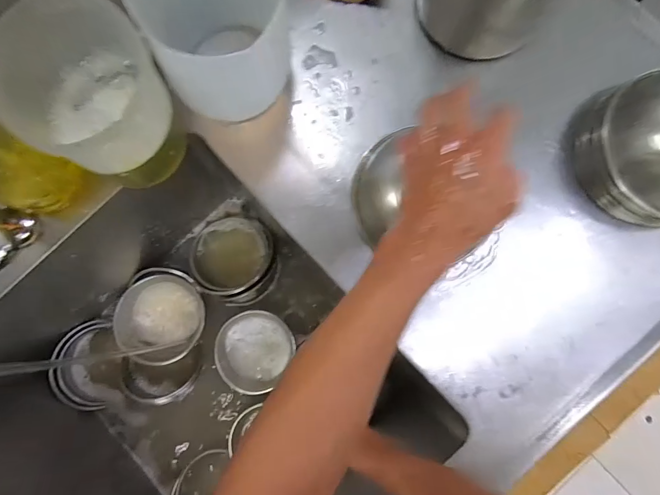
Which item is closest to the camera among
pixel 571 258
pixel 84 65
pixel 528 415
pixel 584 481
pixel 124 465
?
pixel 84 65

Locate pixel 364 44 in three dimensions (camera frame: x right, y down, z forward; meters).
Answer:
(0.039, -0.255, 0.498)

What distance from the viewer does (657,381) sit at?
1.344m

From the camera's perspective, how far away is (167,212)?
0.716 m

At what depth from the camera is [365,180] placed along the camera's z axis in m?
0.449

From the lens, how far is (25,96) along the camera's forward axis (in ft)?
1.083

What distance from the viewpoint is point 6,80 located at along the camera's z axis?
31.4 centimetres

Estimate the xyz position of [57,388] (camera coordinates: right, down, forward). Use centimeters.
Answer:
(-51.5, 26.6, 62.7)

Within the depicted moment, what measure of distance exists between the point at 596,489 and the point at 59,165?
66.67 inches

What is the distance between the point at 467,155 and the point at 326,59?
0.895 feet

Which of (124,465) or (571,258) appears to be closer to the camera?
(571,258)

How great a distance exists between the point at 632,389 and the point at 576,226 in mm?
1220

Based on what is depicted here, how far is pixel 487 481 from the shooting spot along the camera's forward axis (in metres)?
0.413

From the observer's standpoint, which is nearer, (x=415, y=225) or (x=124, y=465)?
(x=415, y=225)

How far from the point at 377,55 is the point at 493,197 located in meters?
0.299

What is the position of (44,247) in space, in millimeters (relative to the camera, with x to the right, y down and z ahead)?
(-368, 0, 438)

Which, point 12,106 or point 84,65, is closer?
point 12,106

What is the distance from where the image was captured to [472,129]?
12.36 inches

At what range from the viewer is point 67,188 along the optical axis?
427mm

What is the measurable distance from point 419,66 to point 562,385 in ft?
1.373

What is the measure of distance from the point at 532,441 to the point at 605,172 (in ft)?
1.018

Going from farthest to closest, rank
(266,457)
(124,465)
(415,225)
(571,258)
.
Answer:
(124,465)
(571,258)
(415,225)
(266,457)

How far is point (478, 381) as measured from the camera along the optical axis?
1.493 feet
